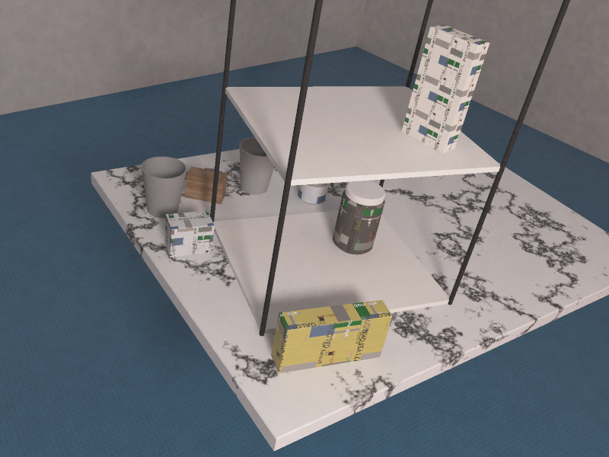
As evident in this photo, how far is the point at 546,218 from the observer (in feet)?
5.03

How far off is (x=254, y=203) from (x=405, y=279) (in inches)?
14.65

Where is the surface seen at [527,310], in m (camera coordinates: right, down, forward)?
(0.431, 0.158, 1.224)

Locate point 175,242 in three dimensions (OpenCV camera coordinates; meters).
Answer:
(-0.237, 0.026, 1.162)

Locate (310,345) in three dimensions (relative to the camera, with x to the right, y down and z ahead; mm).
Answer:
(10, 180, 974)

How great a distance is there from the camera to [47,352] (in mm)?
2004

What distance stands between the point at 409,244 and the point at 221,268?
41.4 cm

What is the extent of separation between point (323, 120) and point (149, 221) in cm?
42.5

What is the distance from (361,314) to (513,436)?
1306mm

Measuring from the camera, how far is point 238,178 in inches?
57.18

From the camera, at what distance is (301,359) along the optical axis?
3.233ft

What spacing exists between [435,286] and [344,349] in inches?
11.75

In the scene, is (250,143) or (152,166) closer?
(152,166)

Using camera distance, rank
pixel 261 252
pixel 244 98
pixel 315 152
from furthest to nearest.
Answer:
pixel 261 252
pixel 244 98
pixel 315 152

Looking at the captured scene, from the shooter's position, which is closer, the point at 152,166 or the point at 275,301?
the point at 275,301

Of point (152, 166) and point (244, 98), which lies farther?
point (152, 166)

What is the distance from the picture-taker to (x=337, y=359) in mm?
1018

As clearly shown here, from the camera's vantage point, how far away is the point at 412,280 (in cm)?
122.6

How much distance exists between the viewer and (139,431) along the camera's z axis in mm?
1823

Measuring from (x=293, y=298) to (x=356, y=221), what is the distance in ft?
0.67

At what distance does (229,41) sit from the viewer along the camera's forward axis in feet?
3.50

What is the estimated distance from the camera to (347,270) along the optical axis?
3.996 ft

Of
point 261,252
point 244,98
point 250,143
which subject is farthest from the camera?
point 250,143
